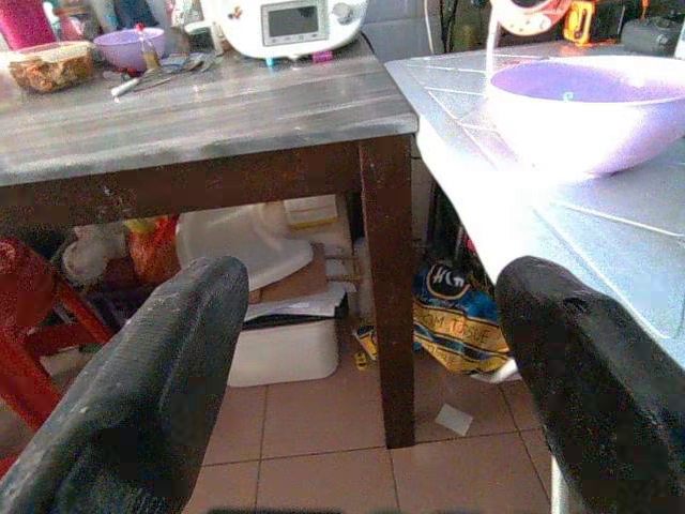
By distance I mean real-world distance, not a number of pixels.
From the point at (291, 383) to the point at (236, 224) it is 0.43 meters.
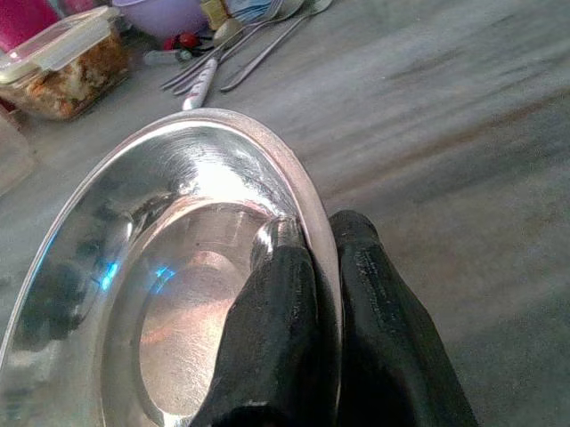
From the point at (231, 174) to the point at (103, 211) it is 0.06 meters.
